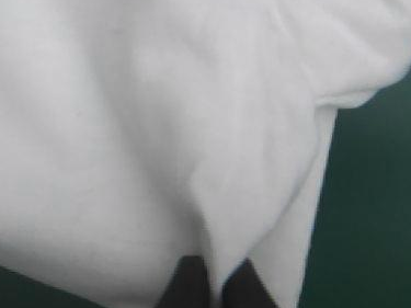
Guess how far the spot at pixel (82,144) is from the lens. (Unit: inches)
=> 6.0 inches.
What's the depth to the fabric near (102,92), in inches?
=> 5.9 inches.
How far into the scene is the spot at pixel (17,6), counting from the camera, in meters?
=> 0.149 meters.
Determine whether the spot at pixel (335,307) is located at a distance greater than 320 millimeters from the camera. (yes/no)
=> No.
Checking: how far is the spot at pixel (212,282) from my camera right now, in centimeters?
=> 10.6 centimeters.
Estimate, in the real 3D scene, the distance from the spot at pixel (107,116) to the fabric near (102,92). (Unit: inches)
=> 0.3 inches.
